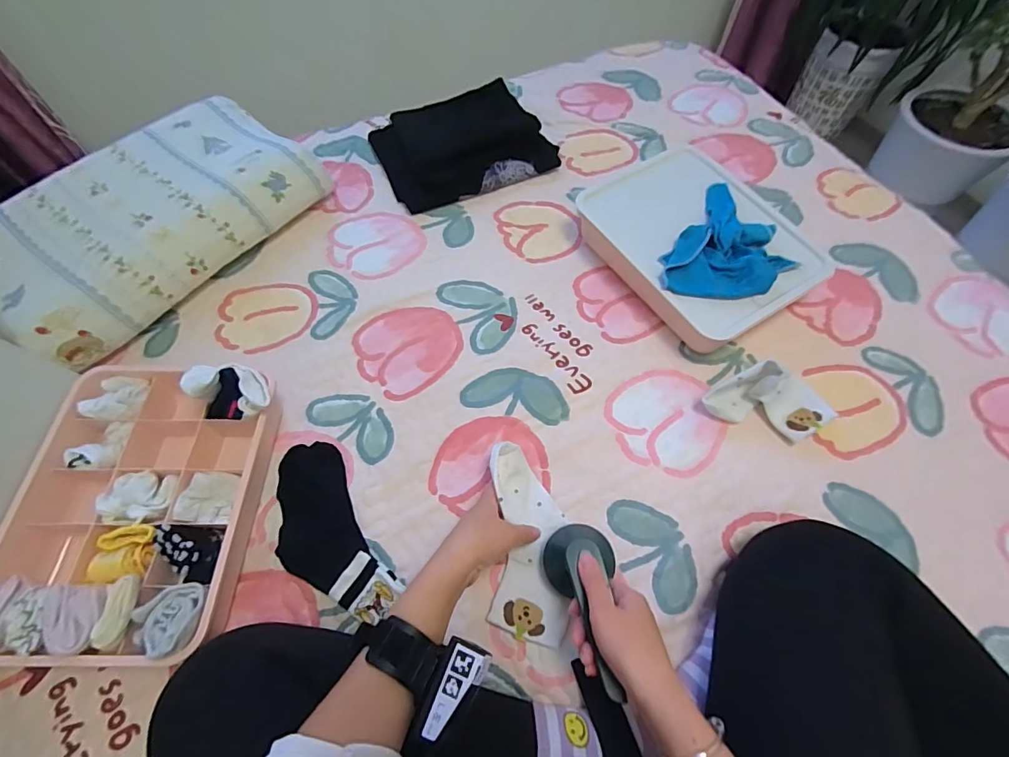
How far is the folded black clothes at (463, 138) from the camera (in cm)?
78.3
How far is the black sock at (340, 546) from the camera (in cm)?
50.0
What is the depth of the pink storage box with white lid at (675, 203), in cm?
65.9
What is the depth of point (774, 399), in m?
0.52
